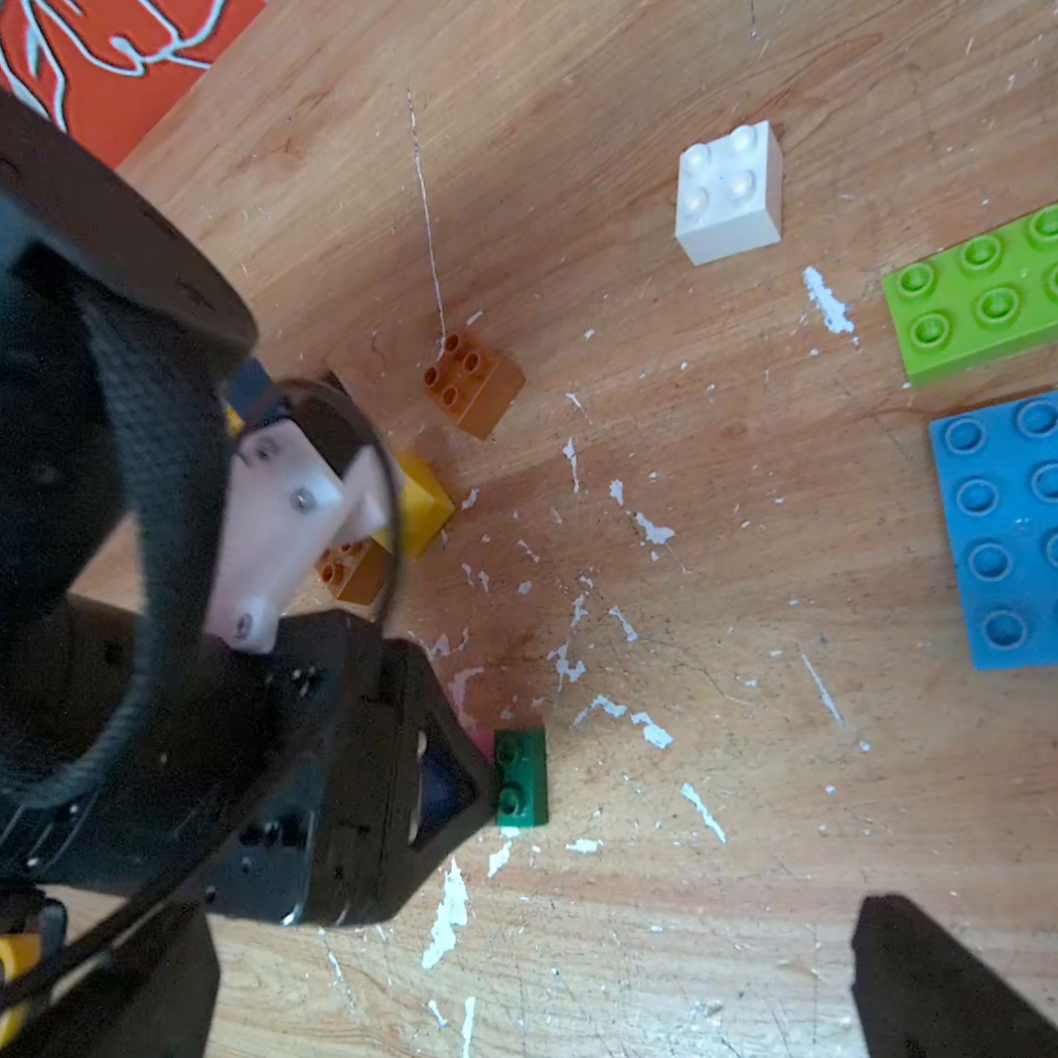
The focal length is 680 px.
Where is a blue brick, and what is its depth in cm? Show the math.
Pixel: (1046, 612)
Opposite edges: (997, 406), (1056, 664)
Apparent size = sqrt((1056 - 997)^2 + (664 - 406)^2) = 265 px
Actual size ≈ 6.4 cm
Depth = focal length * actual size / apparent size = 680 * 6.4 / 265 = 16.4 cm
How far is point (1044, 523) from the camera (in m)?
0.170
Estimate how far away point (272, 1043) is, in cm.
30.1
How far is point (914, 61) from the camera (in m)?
0.223
